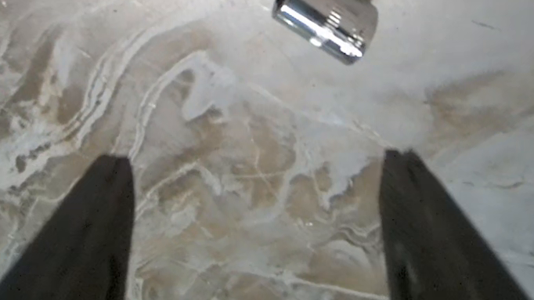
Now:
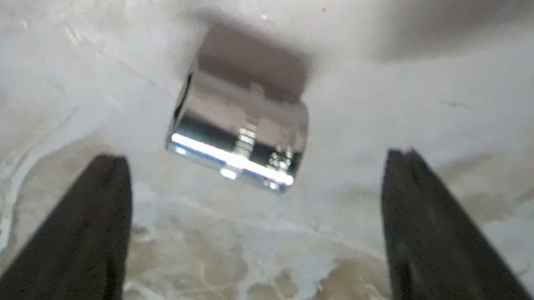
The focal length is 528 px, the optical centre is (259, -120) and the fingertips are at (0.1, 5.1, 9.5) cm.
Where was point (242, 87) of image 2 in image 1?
out of view
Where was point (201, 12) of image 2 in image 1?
out of view
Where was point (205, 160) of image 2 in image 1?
[301, 29]
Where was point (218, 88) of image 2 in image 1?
out of view
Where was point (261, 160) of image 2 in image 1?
[342, 36]
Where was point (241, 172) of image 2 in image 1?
[325, 42]
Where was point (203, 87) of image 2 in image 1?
out of view
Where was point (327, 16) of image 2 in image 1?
out of view
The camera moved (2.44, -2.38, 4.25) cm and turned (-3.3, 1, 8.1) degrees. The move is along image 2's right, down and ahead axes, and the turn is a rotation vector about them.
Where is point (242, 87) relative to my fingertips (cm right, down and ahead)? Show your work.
Same point in image 1: out of view, so can't triangulate
Depth by eye ≈ 10.6 cm
Right of the camera ≈ -0.3 cm
Down from the camera ≈ 3.9 cm
Offset = (right, down, depth) − fingertips = (-0.3, 3.9, 10.6) − (0.1, 5.1, 9.5) = (-0.4, -1.2, 1.1) cm
Would the fingertips close on that exact spot? maybe
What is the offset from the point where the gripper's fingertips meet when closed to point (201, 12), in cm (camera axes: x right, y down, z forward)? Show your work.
Same point in image 1: out of view, so can't triangulate
Depth by eye ≈ 10.9 cm
Right of the camera ≈ -1.2 cm
Down from the camera ≈ 2.5 cm
Offset = (right, down, depth) − fingertips = (-1.2, 2.5, 10.9) − (0.1, 5.1, 9.5) = (-1.3, -2.6, 1.4) cm
Would the fingertips close on that exact spot? no
